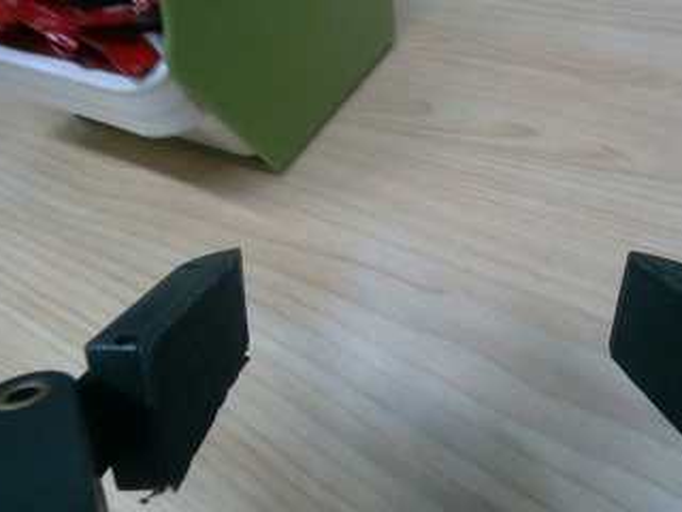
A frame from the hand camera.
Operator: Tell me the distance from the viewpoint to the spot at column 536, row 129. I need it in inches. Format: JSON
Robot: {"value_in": 8}
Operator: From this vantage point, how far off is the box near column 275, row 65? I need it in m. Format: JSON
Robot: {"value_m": 0.17}
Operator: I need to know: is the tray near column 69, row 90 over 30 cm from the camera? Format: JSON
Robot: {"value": false}
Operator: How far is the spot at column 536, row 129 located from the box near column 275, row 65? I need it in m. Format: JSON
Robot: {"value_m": 0.11}
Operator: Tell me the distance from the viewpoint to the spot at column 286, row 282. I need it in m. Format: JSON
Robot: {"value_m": 0.17}
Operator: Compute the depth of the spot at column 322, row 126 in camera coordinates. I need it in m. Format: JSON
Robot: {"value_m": 0.22}
